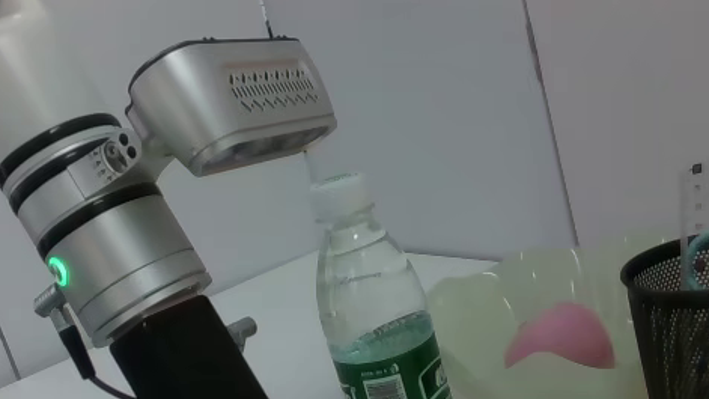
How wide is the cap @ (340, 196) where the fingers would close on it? The cap @ (340, 196): about 0.021 m.
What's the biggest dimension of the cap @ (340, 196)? 0.030 m or so.
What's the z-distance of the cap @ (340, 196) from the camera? Roughly 0.477 m from the viewpoint.
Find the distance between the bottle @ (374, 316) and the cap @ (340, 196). Somewhere around 0.067 m.
